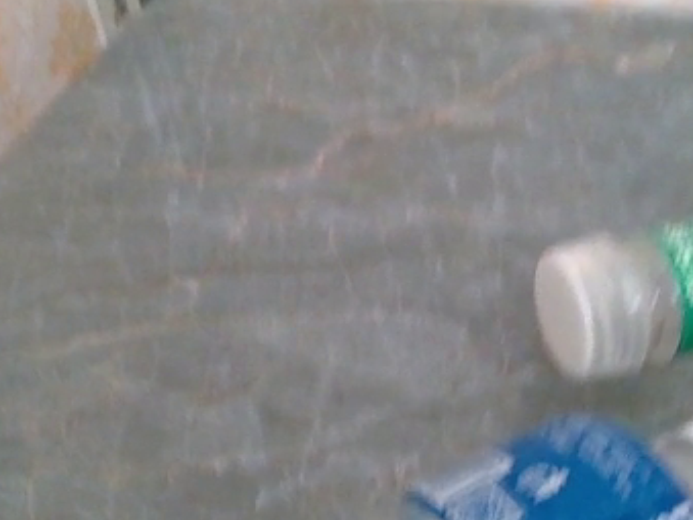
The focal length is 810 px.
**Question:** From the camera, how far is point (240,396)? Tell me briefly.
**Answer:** The distance from the camera to point (240,396) is 26.1 centimeters.

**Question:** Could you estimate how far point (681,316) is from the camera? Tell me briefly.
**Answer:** Looking through the camera, point (681,316) is about 22.5 centimeters away.

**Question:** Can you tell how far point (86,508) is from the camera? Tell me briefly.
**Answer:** Point (86,508) is at a depth of 23.5 centimeters.

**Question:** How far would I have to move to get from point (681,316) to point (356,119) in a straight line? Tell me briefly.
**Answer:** A straight line from point (681,316) to point (356,119) would be 18.6 centimeters long.

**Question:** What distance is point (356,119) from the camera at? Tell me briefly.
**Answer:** Point (356,119) appears at a camera distance of 36.9 centimeters.

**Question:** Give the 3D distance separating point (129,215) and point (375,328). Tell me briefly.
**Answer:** From point (129,215) to point (375,328) it is 12.0 centimeters.

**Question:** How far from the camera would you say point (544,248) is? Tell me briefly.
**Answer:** From the lens, point (544,248) is about 30.1 centimeters away.

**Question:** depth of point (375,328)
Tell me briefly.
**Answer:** The depth of point (375,328) is 27.9 centimeters.

